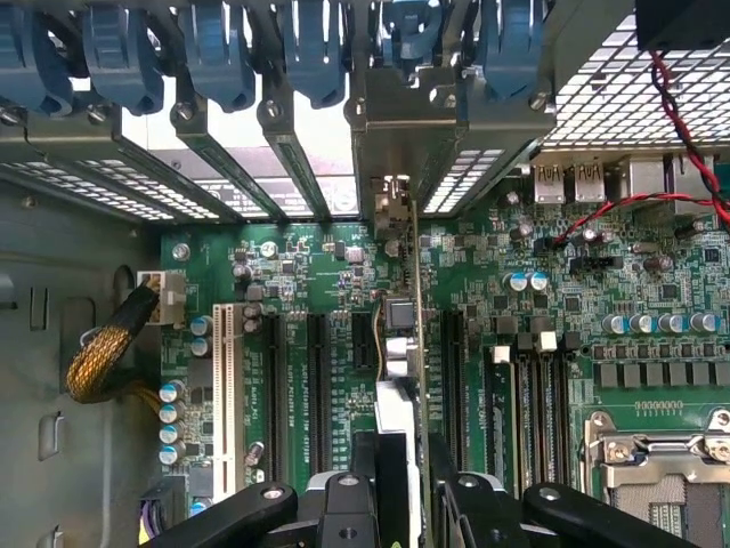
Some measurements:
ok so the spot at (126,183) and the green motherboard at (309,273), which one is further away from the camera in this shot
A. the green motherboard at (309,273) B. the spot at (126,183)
A
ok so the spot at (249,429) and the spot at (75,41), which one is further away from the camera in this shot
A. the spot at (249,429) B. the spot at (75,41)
A
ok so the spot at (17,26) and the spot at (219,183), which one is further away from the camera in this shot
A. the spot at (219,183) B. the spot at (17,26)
A
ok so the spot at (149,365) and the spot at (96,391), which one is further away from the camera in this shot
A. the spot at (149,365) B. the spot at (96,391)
A
